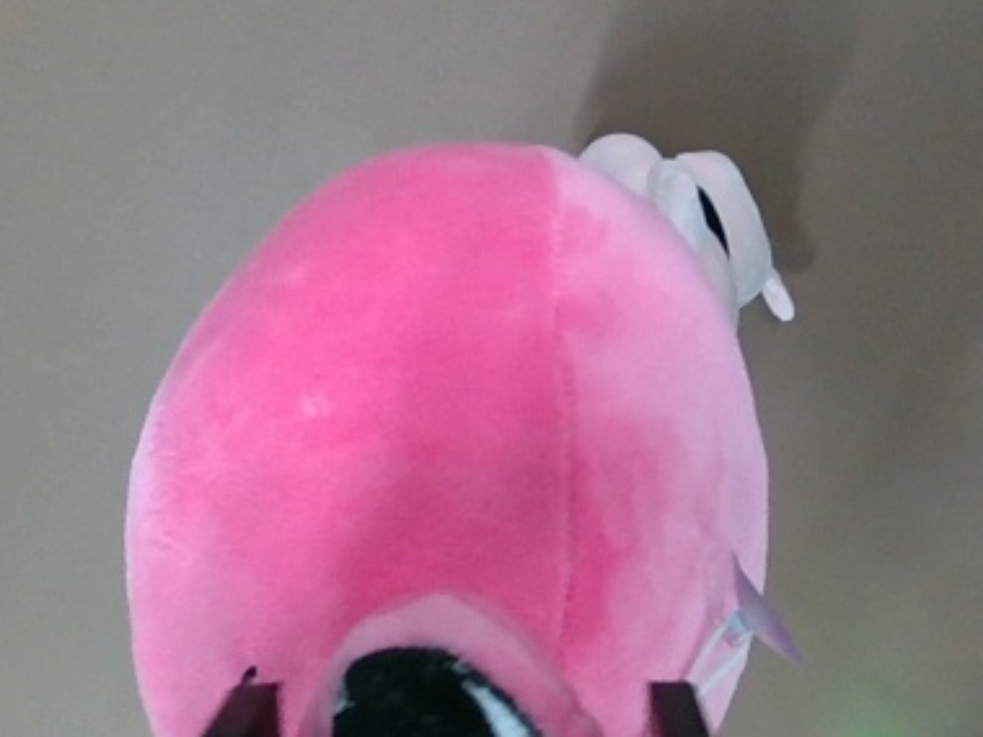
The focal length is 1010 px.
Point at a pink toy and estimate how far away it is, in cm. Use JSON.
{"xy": [451, 479], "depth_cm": 17.1}
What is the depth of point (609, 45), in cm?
53.4
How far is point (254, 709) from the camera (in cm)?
14.7
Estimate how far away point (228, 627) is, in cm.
16.9
